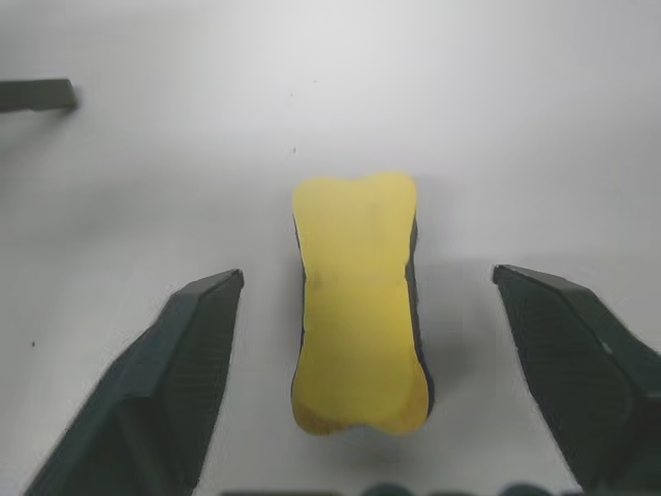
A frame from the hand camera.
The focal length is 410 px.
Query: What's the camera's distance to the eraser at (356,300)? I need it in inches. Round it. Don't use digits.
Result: four inches
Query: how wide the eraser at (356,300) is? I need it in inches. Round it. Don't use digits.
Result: one inch
